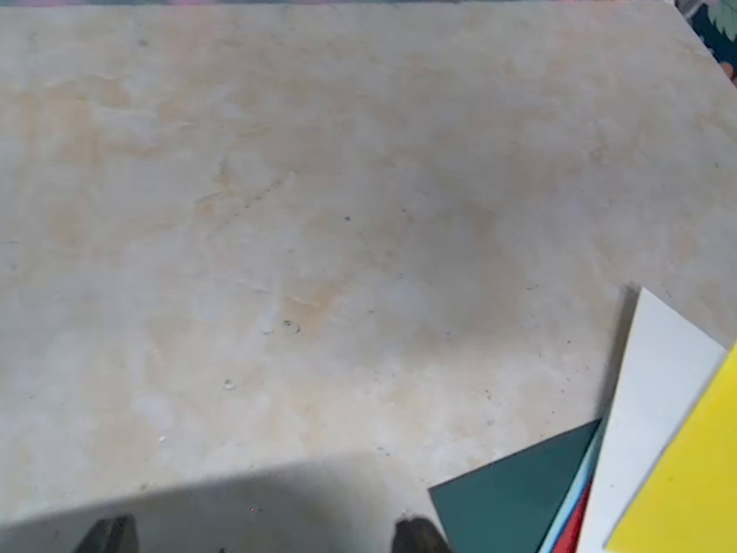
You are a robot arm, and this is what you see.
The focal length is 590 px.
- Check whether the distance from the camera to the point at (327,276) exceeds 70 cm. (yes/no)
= No.
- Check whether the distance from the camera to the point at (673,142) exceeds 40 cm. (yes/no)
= Yes.
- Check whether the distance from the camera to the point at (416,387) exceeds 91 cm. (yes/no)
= No.
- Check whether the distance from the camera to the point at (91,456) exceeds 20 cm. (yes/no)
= Yes.
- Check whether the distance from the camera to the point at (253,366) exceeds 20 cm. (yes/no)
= Yes.
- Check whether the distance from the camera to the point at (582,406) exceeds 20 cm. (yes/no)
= Yes.
